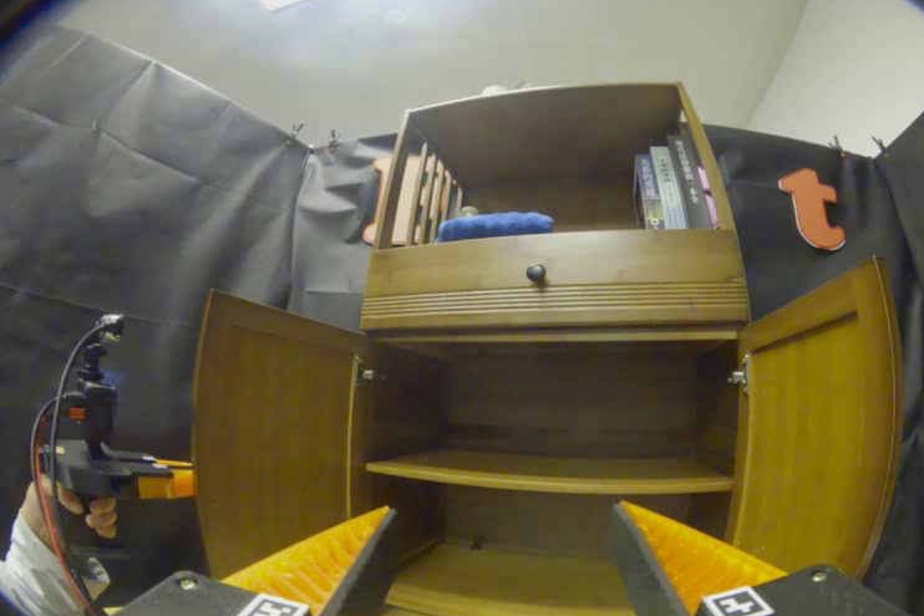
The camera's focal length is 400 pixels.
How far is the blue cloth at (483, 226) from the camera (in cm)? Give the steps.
True span ~ 19.2 cm
Edges: (439, 230), (552, 220)
Apparent span = sqrt((552 - 439)**2 + (230 - 220)**2) = 113 px
Distance = focal length * true span / apparent span = 400 * 19.2 / 113 = 68.0 cm
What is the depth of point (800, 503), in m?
0.27
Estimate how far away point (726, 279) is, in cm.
49.7
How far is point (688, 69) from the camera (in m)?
1.81
